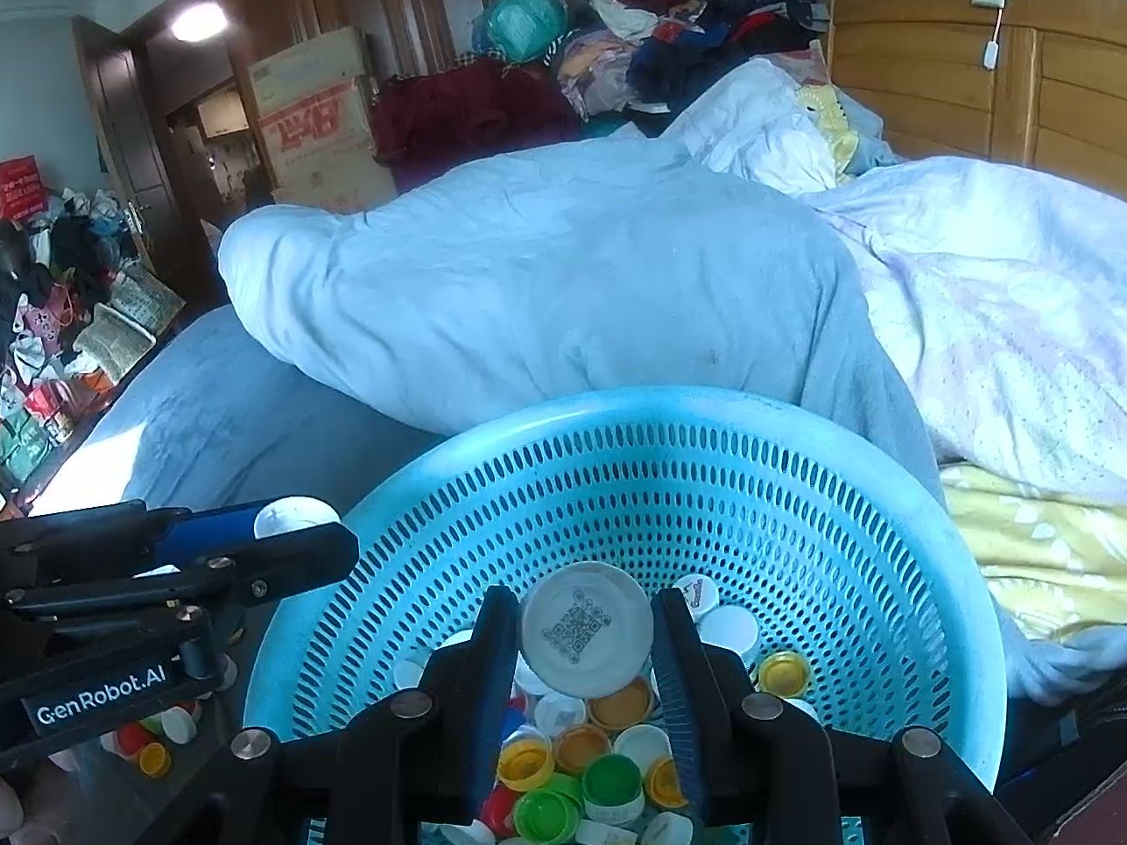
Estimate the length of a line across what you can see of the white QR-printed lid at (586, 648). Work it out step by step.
Physical size ≈ 3.1 cm
Opposite edges: (586, 561), (586, 699)
Apparent size = 699 − 561 = 138 px
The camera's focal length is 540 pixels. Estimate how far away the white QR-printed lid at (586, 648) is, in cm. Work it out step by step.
Distance from the camera = focal length × physical size / apparent size = 540 × 3.1 / 138 = 12.1 cm
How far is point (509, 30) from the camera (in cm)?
132.4
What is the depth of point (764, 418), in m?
0.298
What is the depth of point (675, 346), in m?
0.410
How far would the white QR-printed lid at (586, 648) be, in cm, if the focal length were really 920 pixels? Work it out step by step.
Distance from the camera = focal length × physical size / apparent size = 920 × 3.1 / 138 = 20.7 cm
